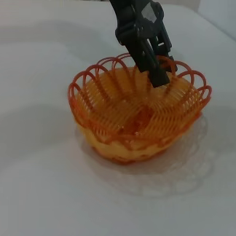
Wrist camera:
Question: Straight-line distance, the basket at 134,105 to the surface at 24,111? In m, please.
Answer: 0.115m

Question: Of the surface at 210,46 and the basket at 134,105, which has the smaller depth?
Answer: the basket at 134,105

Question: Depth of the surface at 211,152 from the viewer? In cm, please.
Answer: 43.1cm

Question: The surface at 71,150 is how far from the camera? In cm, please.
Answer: 40.4cm

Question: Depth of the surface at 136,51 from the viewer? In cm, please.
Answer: 42.1cm

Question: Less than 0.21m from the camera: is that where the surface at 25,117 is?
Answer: no

